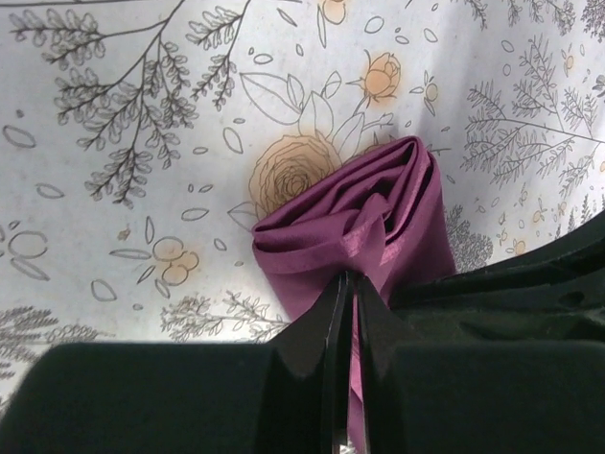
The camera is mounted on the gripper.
Prompt: how far is the hand from the thin cloth located at (362, 224) at the finger tips
In meters, please.
Response: 0.022 m

